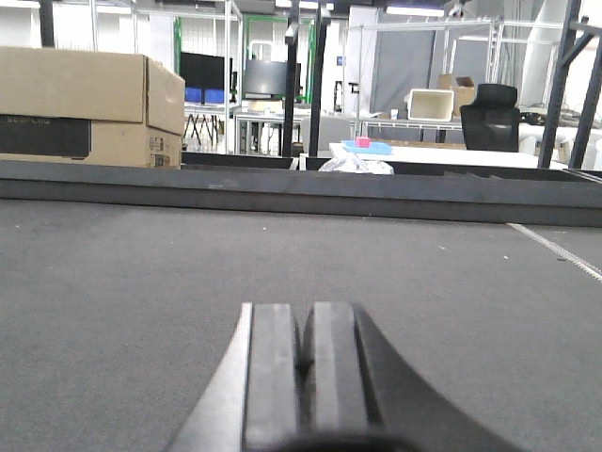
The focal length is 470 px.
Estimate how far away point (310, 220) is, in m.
0.869
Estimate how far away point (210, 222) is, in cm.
82.7
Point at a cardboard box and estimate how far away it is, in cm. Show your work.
Position in the image: (88, 107)
Endpoints: (87, 162), (93, 53)
Size in the image = √((93 − 87)² + (162 − 53)²) = 109 px
Real size ≈ 20.6 cm
Distance = focal length × real size / size in the image = 470 × 20.6 / 109 = 88.8 cm
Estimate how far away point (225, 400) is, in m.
0.083
